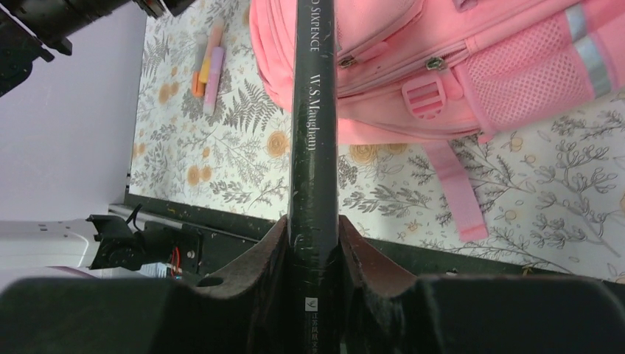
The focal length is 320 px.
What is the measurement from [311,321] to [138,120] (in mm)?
790

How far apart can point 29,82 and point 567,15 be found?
901 millimetres

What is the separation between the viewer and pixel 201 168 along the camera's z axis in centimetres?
58.9

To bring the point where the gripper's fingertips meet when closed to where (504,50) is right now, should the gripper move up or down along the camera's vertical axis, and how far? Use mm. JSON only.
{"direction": "up", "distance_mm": 106}

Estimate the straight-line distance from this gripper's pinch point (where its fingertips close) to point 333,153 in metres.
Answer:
0.04

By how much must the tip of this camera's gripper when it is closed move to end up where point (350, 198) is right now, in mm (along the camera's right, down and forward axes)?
(45, 4, 252)

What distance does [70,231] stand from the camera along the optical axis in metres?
0.47

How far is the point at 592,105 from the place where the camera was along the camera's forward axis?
269mm

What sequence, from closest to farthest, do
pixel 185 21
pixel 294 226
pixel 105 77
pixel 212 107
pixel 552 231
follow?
pixel 294 226 → pixel 552 231 → pixel 212 107 → pixel 185 21 → pixel 105 77

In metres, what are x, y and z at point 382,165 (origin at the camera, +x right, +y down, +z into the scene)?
(0.080, -0.018, 0.378)

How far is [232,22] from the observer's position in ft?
1.84

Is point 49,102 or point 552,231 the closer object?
point 552,231

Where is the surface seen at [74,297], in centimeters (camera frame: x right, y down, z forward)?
(-2.5, 1.2, 3.3)

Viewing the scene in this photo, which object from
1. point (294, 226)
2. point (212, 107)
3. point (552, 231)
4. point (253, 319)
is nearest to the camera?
point (253, 319)

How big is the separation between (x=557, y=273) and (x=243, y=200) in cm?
41.1

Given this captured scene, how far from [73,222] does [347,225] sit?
0.53 meters

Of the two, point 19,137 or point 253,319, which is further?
point 19,137

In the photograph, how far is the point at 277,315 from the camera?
9.4 cm

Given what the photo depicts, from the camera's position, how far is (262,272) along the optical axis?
8.0 cm

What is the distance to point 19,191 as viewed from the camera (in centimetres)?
66.9

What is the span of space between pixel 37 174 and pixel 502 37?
34.65 inches

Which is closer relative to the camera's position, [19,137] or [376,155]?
[376,155]

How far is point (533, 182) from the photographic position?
290 millimetres

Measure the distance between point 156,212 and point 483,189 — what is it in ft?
2.09

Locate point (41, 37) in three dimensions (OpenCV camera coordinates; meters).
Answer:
(-0.290, -0.152, 0.334)

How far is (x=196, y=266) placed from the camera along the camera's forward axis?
0.57 meters

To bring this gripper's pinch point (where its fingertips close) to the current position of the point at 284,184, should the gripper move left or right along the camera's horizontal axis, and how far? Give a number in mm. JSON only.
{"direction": "left", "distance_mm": 45}
